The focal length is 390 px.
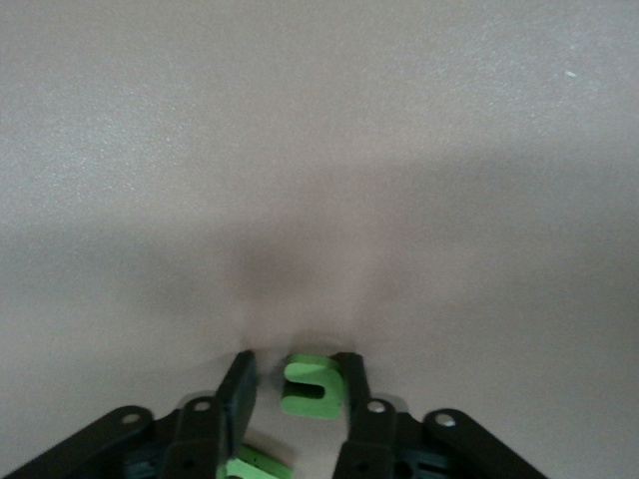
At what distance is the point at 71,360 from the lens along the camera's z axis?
0.156 meters

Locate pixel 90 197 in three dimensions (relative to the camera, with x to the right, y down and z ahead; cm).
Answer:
(-8.7, -1.8, 14.4)

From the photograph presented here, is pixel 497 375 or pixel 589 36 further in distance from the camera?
pixel 497 375

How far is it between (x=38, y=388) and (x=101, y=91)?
0.403 ft

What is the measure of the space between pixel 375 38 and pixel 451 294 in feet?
0.324

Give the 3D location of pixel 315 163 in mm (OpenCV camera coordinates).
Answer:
(-3, -30, 142)

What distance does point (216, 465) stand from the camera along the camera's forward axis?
0.279ft

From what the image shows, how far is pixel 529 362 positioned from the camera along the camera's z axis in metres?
0.157

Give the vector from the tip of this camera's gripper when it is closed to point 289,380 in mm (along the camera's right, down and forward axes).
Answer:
(-3, -6, -7)

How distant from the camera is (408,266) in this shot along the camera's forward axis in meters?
0.149

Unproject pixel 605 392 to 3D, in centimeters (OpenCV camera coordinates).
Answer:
(11.8, 6.2, 16.0)

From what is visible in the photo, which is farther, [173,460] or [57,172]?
[57,172]

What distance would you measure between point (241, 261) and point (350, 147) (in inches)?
2.35

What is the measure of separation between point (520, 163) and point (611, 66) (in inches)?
1.75

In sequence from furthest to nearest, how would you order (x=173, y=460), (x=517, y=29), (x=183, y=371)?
(x=183, y=371), (x=517, y=29), (x=173, y=460)

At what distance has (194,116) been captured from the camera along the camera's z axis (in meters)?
0.139

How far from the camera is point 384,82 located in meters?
0.137

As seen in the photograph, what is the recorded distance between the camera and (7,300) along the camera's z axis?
15.2 cm

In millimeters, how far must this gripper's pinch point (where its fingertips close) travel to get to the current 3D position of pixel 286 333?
28

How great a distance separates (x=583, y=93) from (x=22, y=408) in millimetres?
252

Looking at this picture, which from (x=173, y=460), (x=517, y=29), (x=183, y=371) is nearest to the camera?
(x=173, y=460)

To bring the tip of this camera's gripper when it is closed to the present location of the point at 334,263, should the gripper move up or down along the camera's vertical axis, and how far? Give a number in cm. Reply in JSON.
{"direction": "up", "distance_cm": 5.4}

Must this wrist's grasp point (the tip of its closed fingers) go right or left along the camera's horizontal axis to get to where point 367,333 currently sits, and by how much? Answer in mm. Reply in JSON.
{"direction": "right", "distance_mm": 28}

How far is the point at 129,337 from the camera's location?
155 millimetres

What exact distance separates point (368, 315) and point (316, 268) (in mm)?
28

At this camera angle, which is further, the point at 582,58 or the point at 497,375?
the point at 497,375

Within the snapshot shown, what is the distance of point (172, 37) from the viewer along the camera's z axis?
13.4 cm
